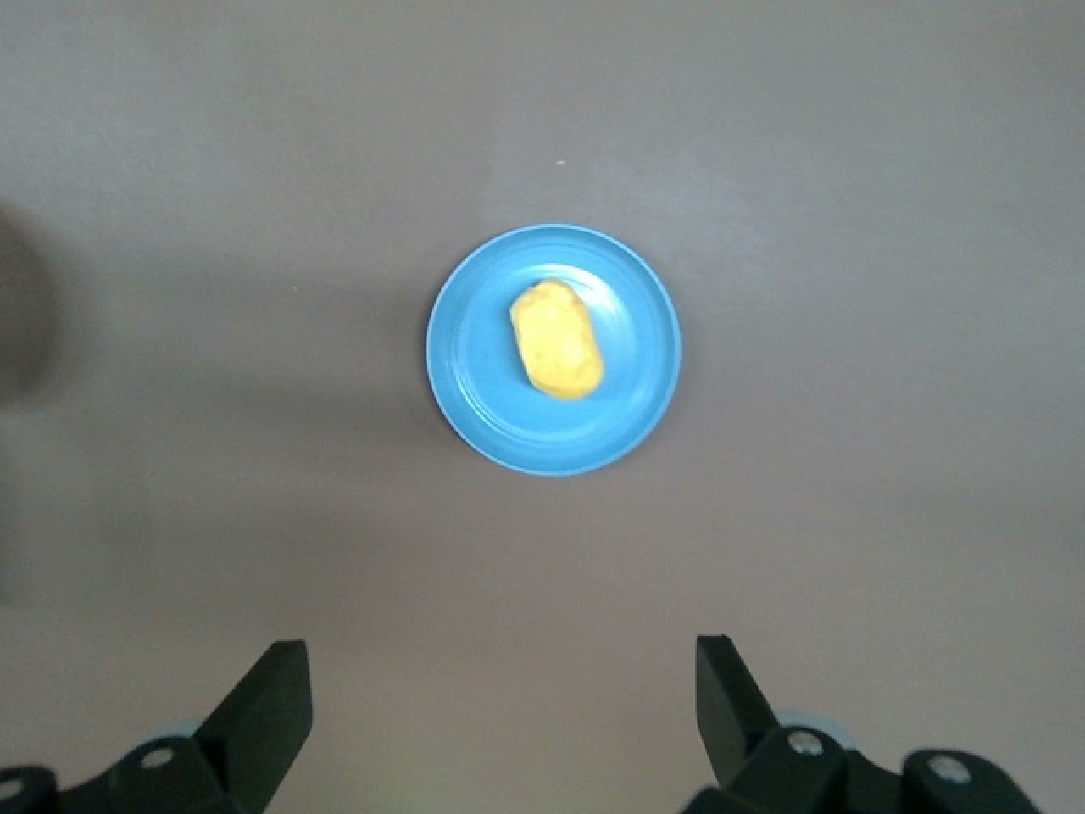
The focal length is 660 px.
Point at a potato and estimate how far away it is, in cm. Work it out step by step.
Pixel: (558, 340)
Opposite edges: (538, 283), (573, 399)
Apparent size = √((573 − 538)² + (399 − 283)²) = 121 px
True size ≈ 9.0 cm
Distance from the camera = focal length × true size / apparent size = 660 × 9.0 / 121 = 49.1 cm
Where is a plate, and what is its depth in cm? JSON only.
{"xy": [636, 399], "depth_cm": 52.8}
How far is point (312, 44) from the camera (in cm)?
48.2
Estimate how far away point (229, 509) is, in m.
0.563
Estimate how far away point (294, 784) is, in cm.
62.1
